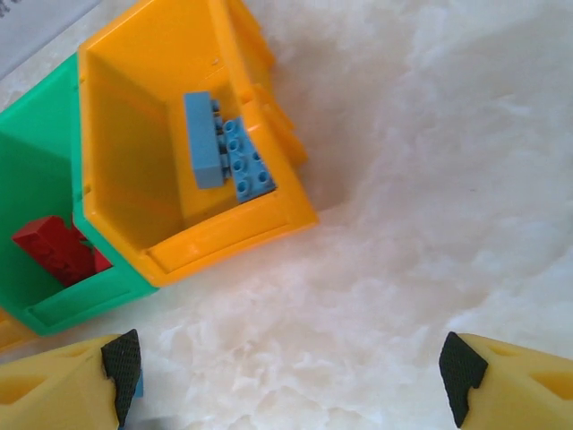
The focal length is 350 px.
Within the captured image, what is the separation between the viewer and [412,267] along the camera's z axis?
19.5 centimetres

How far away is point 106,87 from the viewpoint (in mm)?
251

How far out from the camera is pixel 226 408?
8.85 inches

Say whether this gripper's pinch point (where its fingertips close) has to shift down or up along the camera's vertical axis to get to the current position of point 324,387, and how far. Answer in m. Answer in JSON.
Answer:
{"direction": "down", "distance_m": 0.061}

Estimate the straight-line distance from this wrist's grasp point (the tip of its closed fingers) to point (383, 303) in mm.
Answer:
118

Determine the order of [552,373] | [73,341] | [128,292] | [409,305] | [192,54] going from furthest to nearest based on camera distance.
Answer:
[73,341] → [192,54] → [128,292] → [409,305] → [552,373]

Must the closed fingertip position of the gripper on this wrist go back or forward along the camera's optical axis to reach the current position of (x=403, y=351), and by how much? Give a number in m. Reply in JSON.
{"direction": "forward", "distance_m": 0.093}

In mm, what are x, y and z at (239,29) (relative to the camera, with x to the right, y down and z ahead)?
(-28, -113, 209)

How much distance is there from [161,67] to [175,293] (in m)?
0.178

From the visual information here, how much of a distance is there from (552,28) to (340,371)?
0.222 m

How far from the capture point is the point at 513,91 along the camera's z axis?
0.630 feet

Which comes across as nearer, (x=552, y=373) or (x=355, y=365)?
(x=552, y=373)

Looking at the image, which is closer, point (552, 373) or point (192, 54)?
point (552, 373)

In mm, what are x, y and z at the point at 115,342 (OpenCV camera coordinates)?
(-42, 30, 85)

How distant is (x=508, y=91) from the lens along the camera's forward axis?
0.193 metres

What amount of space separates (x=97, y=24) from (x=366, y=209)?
1.321 feet

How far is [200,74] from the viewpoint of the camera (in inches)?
11.57

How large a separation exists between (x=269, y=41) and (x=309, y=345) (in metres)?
0.231

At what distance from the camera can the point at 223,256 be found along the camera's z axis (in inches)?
8.50

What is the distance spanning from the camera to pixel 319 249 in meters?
0.222

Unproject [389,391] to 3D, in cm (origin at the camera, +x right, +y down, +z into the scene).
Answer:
(5.4, 9.1, 18.6)

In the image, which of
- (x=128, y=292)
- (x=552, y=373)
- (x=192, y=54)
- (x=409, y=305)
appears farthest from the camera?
(x=192, y=54)

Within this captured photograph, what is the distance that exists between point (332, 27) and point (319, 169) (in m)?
0.111

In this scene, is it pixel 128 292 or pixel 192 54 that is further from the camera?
pixel 192 54

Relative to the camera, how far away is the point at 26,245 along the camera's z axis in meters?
0.263

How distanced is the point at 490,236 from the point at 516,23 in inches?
4.91

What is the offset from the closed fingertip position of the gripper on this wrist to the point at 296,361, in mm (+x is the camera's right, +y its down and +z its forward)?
(5, 51, 118)
